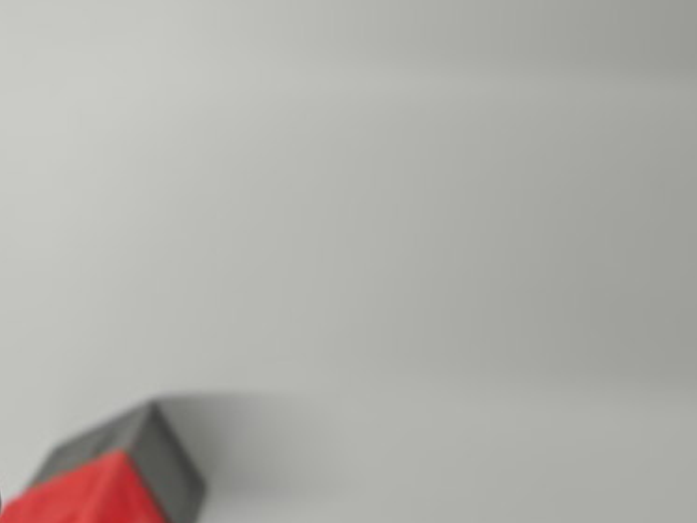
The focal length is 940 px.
Q: camera to point (382, 411) distance pls
I need it in centimeters. Answer in JSON.
A: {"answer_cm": 45.0}
Q: camera to point (180, 320) distance pls
I need it in centimeters. Answer in JSON.
A: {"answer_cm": 44.1}
Q: camera to point (169, 443) distance pls
I need it in centimeters. Answer in JSON.
A: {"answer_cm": 44.4}
